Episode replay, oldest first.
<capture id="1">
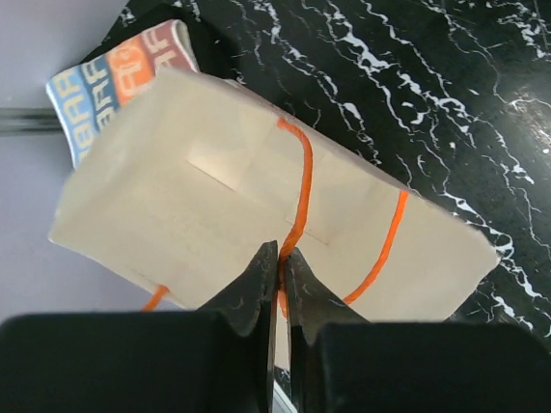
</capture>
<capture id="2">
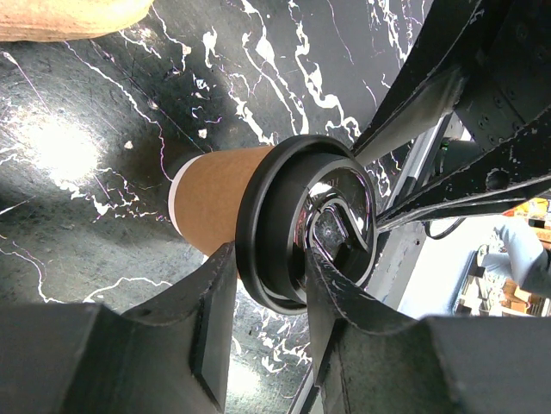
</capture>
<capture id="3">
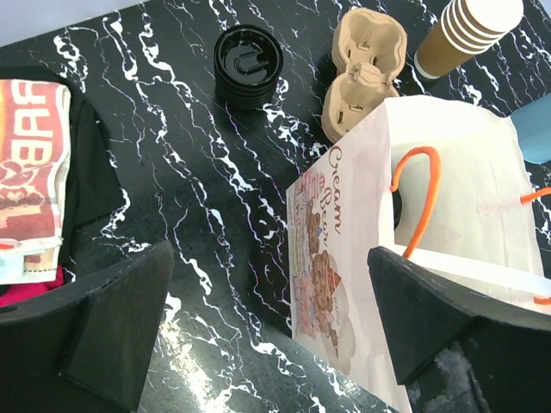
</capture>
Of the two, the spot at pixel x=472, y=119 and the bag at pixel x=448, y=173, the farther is the bag at pixel x=448, y=173.
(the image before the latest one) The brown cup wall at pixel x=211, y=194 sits 16.7 cm from the camera.
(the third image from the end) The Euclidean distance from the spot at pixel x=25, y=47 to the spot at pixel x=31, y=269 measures 29.6 cm.
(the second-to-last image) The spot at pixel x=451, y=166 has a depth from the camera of 48.2 cm.
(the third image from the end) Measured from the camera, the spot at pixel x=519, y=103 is 37.9 cm away.
